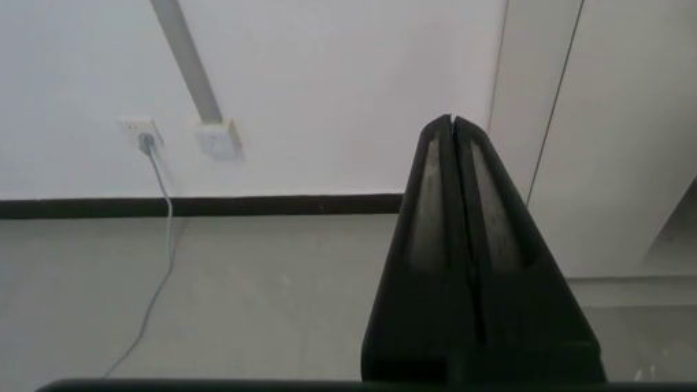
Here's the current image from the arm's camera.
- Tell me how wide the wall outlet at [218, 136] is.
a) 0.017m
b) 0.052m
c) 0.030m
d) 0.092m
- d
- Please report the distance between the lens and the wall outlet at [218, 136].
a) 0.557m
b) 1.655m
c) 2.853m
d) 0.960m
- d
